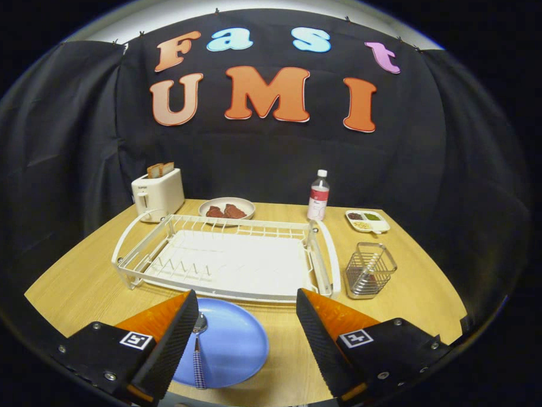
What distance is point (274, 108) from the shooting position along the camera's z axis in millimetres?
700

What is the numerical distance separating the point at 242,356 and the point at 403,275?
1.336 feet

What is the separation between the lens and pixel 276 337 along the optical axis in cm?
21.4

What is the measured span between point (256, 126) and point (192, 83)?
15.18 inches

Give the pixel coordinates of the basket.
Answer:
[370,270]

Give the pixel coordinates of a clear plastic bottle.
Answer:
(318, 196)

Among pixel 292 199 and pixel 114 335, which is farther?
pixel 292 199

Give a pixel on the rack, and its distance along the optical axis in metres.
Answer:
(228, 260), 0.404 metres

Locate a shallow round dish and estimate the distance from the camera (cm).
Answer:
(227, 207), 67.6 cm

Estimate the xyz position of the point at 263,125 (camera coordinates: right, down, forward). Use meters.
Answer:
(-0.022, -0.366, 0.732)

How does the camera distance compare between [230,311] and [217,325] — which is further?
[230,311]

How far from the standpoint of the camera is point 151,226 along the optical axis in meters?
0.524

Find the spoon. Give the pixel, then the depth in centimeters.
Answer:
(199, 350), 18.5 centimeters

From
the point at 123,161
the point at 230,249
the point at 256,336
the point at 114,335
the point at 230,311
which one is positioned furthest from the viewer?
the point at 123,161

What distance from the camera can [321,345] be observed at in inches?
3.04

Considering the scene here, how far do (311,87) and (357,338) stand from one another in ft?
2.826

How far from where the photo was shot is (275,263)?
0.407 metres

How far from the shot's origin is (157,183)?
499mm

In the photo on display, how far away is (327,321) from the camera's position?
92 mm

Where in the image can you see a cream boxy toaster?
[157,195]

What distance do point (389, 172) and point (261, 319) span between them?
0.859 metres

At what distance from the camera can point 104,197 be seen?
0.647 metres

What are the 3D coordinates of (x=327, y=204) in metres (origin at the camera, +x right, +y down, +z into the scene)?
(0.260, 0.004, 0.858)
